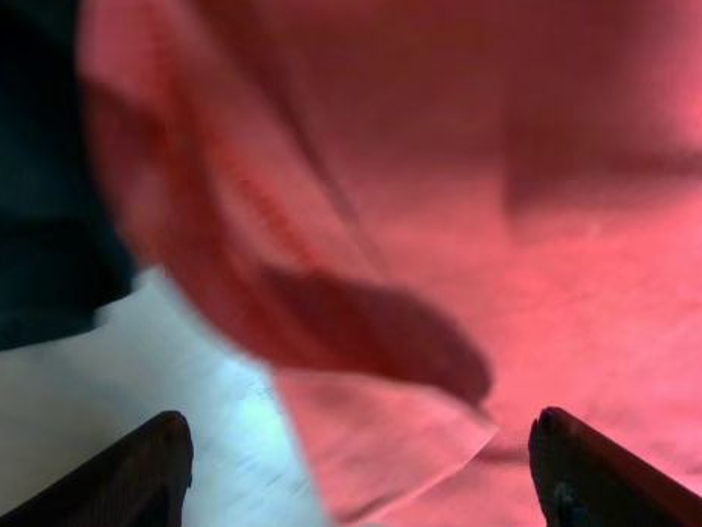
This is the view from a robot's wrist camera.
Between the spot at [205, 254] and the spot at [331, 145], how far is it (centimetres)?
4.3 centimetres.

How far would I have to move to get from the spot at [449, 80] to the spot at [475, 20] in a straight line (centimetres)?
1.4 centimetres.

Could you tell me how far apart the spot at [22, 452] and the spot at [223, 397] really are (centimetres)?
6.3 centimetres.

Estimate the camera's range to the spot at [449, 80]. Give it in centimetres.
11.7 centimetres.

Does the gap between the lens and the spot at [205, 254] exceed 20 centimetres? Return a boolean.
False

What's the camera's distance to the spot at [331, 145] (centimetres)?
12.1 centimetres.

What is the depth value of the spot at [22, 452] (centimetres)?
14.9 centimetres.

